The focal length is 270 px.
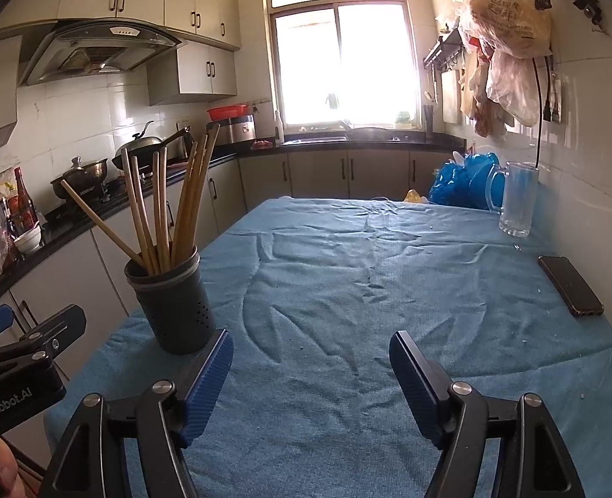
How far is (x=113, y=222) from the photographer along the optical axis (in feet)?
2.658

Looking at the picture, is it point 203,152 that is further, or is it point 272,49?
point 272,49

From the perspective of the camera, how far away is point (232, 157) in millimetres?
1598

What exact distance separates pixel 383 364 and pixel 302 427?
9.7 centimetres

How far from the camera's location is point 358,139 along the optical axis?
1.548 metres

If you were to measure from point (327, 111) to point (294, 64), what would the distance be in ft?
1.703

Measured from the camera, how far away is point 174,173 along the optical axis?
1.190 meters

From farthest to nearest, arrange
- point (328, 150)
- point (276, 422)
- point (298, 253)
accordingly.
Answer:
point (328, 150), point (298, 253), point (276, 422)

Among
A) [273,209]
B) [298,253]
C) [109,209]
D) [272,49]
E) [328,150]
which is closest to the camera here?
[298,253]

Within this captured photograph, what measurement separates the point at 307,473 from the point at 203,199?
1.419 meters

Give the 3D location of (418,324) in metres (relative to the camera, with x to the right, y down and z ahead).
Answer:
(0.125, 0.083, 0.267)

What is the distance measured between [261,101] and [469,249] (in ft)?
6.861

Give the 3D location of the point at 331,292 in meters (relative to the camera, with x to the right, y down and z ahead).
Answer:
(0.033, 0.055, 0.336)

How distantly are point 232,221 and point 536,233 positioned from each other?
159.8 cm

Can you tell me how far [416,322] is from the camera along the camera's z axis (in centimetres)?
27.0

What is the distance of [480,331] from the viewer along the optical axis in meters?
0.241

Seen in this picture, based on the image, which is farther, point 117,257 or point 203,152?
point 117,257

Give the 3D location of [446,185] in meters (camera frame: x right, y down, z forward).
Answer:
(0.464, -0.216, 0.778)

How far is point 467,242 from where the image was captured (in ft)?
1.381

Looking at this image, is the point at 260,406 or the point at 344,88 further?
the point at 344,88

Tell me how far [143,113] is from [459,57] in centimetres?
198.7

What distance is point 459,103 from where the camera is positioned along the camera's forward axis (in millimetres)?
1216

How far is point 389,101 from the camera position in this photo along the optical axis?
1.775m
